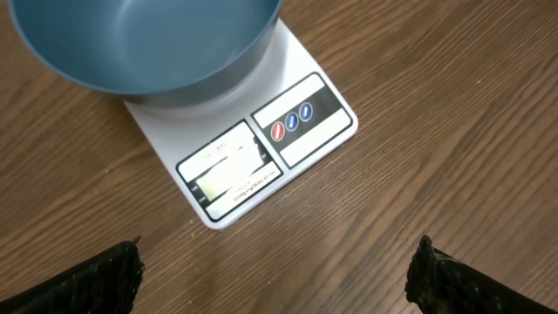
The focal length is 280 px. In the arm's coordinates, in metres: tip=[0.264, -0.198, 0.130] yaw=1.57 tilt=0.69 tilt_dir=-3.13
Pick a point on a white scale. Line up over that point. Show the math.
White scale: pixel (237, 143)
Going straight down, the gripper lands at: (280, 238)
Gap right in the picture: about -0.034 m
Gap up in the picture: about 0.074 m
Picture right, in the arm's axes = (cos(yaw), sin(yaw)) = (cos(1.57), sin(1.57)) = (0.001, 1.000)
Picture up, in the arm's axes = (-sin(yaw), cos(yaw)) = (-1.000, 0.001)
Move = gap right * picture right + gap up * picture up = -0.034 * (0.001, 1.000) + 0.074 * (-1.000, 0.001) = (-0.074, -0.034) m
Target = tip + move = (0.264, -0.198) + (-0.074, -0.034) = (0.190, -0.232) m
Length of the move = sqrt((-0.074)^2 + (-0.034)^2) = 0.081 m
Lined up already (within 0.02 m)? 0.081 >= 0.02, so no
